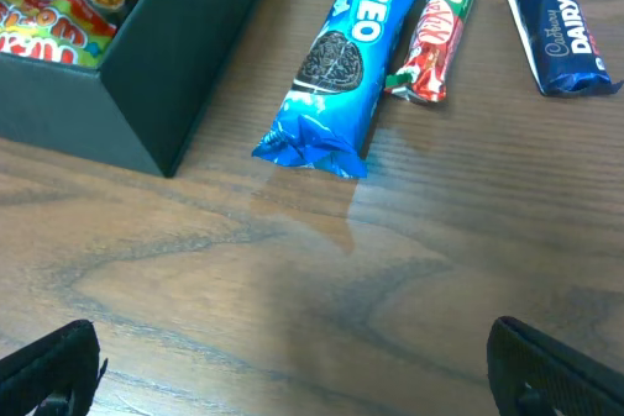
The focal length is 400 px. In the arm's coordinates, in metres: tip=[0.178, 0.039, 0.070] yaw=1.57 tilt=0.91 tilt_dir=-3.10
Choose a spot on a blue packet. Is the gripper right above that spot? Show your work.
Blue packet: pixel (564, 56)
Where the gripper would land: (298, 377)
Error right in the image ≈ 0.145 m
Error up in the image ≈ 0.157 m
Image right, in the arm's axes = (cos(yaw), sin(yaw)) = (cos(1.57), sin(1.57)) = (0.001, 1.000)
Image up, in the arm's axes = (-sin(yaw), cos(yaw)) = (-1.000, 0.001)
Move = error right * image right + error up * image up = 0.145 * (0.001, 1.000) + 0.157 * (-1.000, 0.001) = (-0.157, 0.145) m
Goal = tip + move = (0.178, 0.039) + (-0.157, 0.145) = (0.021, 0.184) m
Length of the move = sqrt((-0.157)^2 + 0.145^2) = 0.214 m
Lined up (within 0.02 m)? 0.214 >= 0.02, so no
